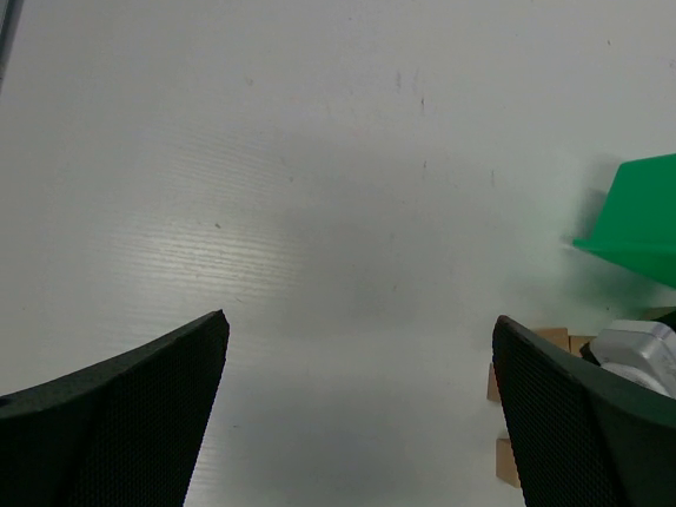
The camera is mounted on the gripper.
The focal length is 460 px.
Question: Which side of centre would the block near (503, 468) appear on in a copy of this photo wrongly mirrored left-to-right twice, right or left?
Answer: right

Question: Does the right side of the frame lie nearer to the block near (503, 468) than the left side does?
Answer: yes

